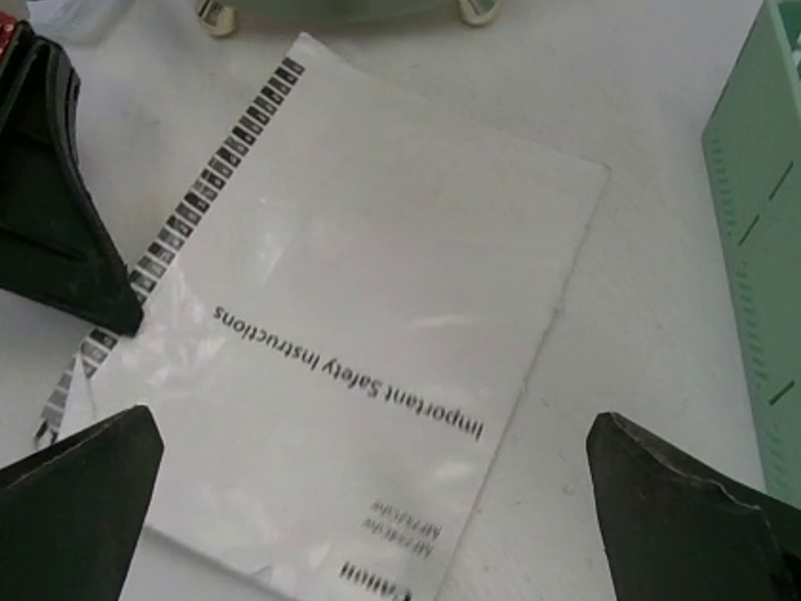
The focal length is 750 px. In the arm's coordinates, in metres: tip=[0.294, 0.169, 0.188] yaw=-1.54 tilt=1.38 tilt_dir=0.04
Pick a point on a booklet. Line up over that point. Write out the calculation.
Booklet: at (368, 339)
Spot straight below the gripper: (399, 590)
Offset right in the picture: about -0.016 m
Offset up in the picture: about 0.112 m
Picture right, in the arm's axes = (cos(yaw), sin(yaw)) = (cos(-1.54), sin(-1.54)) = (0.031, -1.000)
Picture up, in the arm's axes = (-sin(yaw), cos(yaw)) = (1.000, 0.031)
Move = offset right * picture right + offset up * picture up = -0.016 * (0.031, -1.000) + 0.112 * (1.000, 0.031) = (0.112, 0.019) m
Goal = tip + move = (0.294, 0.169) + (0.112, 0.019) = (0.406, 0.188) m
Distance to move = sqrt(0.112^2 + 0.019^2) = 0.114 m
Lined up before moving (within 0.02 m)? 0.114 >= 0.02, so no
